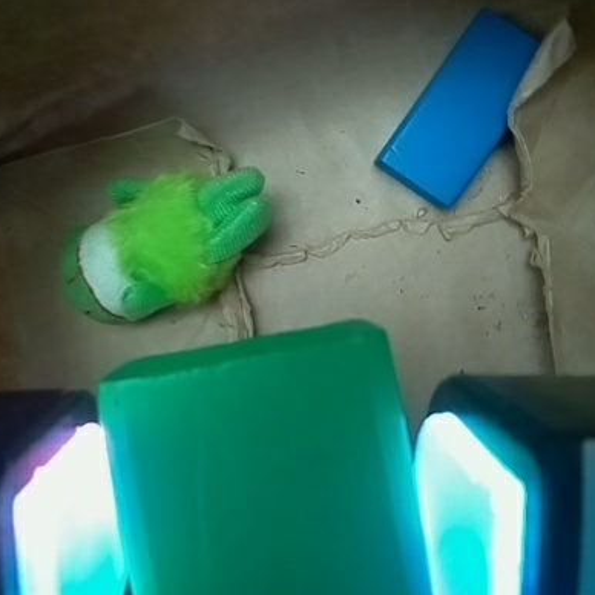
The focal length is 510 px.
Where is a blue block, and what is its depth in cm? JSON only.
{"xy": [462, 106], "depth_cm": 17.9}
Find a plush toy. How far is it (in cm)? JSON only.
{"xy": [166, 247], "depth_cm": 16.5}
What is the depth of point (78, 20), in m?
0.152
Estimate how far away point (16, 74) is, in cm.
16.2
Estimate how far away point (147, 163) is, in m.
0.198
